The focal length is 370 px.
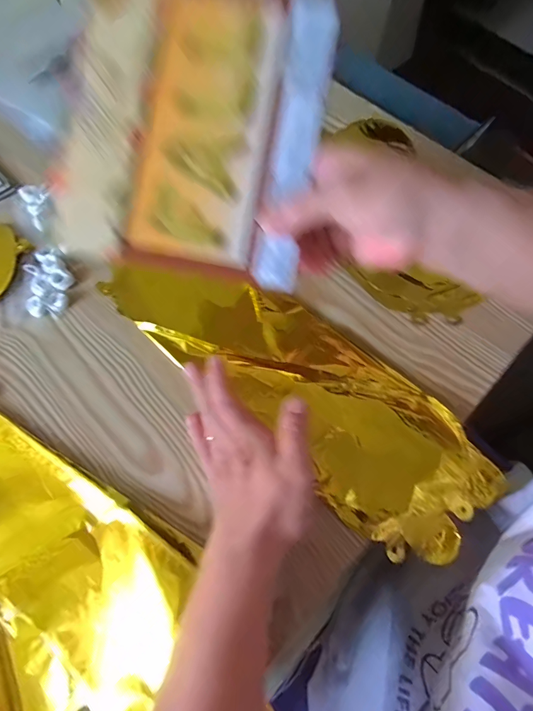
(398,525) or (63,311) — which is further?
(63,311)

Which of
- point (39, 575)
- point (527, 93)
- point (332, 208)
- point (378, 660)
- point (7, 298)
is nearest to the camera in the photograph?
point (332, 208)

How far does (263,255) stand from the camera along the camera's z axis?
0.24 metres

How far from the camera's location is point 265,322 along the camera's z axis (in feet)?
1.18

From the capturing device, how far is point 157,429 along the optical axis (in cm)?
33.4

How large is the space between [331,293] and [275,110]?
182 mm

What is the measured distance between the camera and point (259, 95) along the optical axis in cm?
24.4

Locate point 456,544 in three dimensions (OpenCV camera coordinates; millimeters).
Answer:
(155, 155, 297)

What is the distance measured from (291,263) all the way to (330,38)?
155mm

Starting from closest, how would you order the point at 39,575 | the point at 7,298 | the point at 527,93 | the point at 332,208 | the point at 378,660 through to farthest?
the point at 332,208 < the point at 39,575 < the point at 378,660 < the point at 7,298 < the point at 527,93

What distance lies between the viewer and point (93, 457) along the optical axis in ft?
1.06

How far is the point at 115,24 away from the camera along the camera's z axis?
242mm

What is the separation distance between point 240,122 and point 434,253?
150 mm

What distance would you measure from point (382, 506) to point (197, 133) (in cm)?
31.0

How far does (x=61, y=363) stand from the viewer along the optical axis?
1.186ft

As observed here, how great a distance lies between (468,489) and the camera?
30.6 centimetres

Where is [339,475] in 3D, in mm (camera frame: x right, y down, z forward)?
(63, 104, 316)

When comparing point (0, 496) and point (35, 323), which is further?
point (35, 323)

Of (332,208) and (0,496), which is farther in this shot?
(0,496)

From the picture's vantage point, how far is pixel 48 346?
368mm

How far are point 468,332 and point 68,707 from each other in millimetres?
446

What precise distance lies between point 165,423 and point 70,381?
4.08 inches

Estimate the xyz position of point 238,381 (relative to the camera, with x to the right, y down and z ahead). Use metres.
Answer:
(-0.025, 0.024, 0.339)
